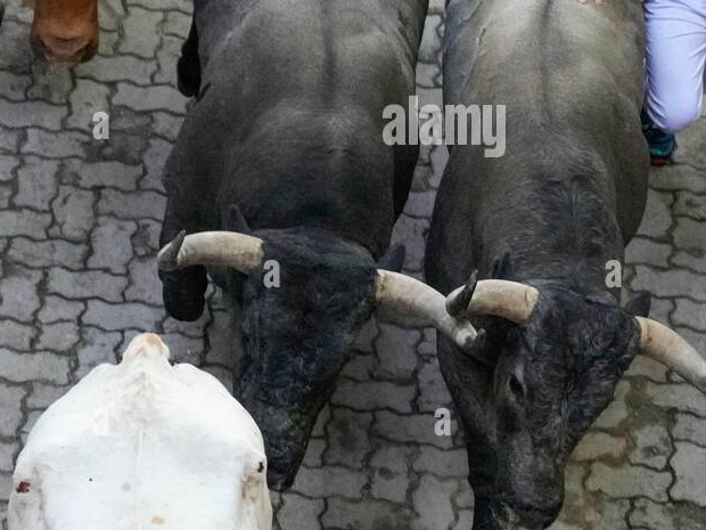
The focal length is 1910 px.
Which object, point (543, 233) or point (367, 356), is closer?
point (543, 233)

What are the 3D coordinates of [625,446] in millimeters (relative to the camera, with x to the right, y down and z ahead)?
(1190, 790, 8348)

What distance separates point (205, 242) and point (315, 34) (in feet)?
4.25

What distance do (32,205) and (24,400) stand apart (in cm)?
111

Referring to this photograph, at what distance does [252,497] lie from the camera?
16.9 feet

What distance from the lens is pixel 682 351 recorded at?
22.8ft

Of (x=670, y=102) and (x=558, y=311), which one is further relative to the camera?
(x=670, y=102)

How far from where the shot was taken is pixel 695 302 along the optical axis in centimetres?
879

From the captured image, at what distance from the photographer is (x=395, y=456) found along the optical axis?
823 cm

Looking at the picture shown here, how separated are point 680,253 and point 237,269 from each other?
278 centimetres

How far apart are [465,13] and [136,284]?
1920mm

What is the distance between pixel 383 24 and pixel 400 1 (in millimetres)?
257

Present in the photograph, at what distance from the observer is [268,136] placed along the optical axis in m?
7.49

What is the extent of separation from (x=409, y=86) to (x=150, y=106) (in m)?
1.81

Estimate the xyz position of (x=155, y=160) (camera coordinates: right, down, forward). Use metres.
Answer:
(-0.94, -0.50, 9.17)

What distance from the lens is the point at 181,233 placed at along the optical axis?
7.00 m

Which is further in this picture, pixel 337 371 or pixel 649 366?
pixel 649 366

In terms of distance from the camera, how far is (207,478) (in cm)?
503

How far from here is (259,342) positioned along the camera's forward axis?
6.89 meters

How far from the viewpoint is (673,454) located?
8.32m

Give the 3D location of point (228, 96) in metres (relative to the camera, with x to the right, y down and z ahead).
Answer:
(-0.51, -0.69, 7.82)
